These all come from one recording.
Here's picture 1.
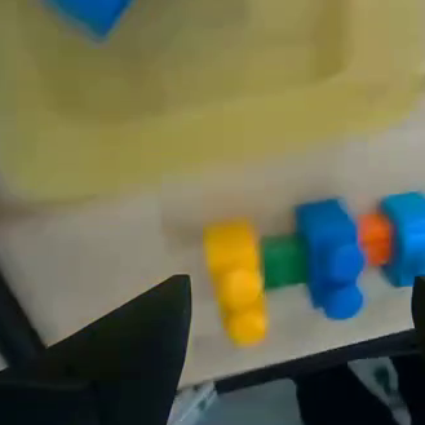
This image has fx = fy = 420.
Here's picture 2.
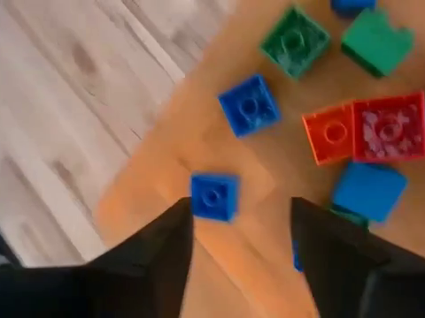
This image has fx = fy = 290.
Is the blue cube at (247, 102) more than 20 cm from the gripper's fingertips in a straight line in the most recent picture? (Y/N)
N
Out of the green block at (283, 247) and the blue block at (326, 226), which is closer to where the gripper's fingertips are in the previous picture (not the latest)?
the blue block
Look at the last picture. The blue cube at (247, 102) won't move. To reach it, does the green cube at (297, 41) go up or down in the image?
down
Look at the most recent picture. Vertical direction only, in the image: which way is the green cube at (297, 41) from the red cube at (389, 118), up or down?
up
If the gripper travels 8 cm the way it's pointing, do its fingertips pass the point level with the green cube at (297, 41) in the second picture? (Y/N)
N
